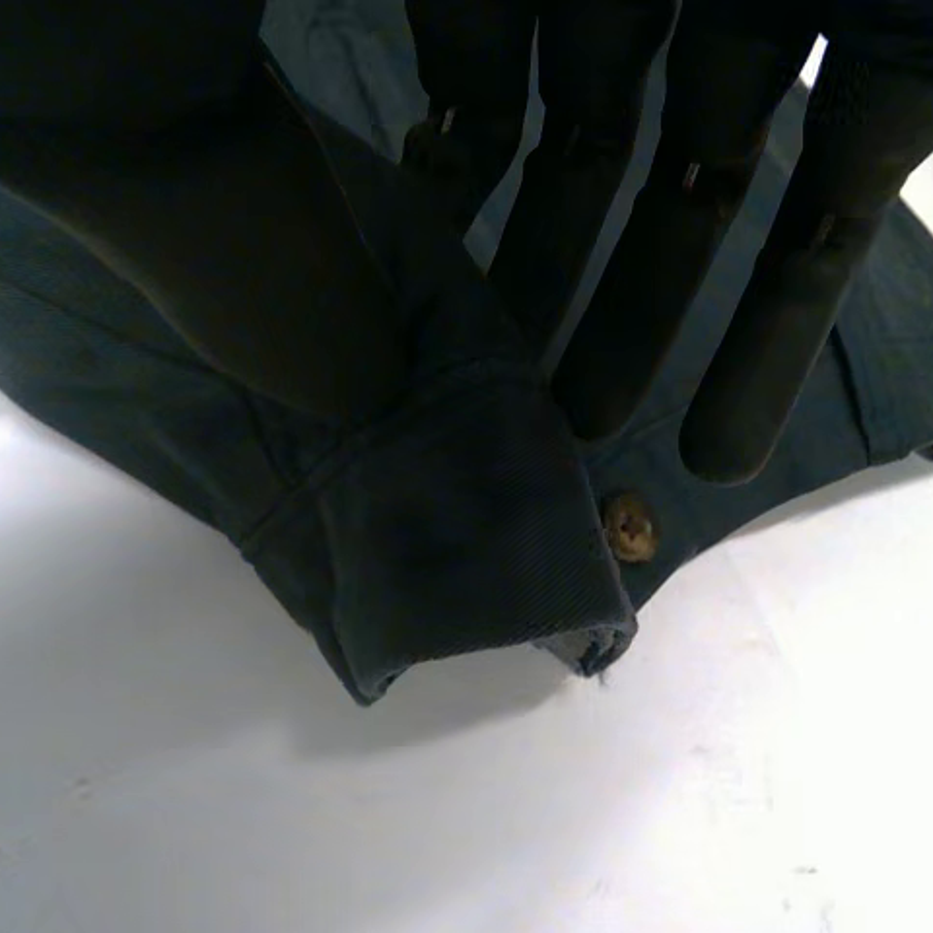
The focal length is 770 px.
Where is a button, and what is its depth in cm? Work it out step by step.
Position in the image: (630, 527)
Edges: (619, 497), (640, 561)
Apparent span = √((640 − 619)² + (561 − 497)²) = 67 px
True span ≈ 2.0 cm
Distance = focal length × true span ÷ apparent span = 770 × 2.0 ÷ 67 = 23.0 cm
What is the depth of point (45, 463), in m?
0.15
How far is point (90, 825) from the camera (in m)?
0.13
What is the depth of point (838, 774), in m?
0.23
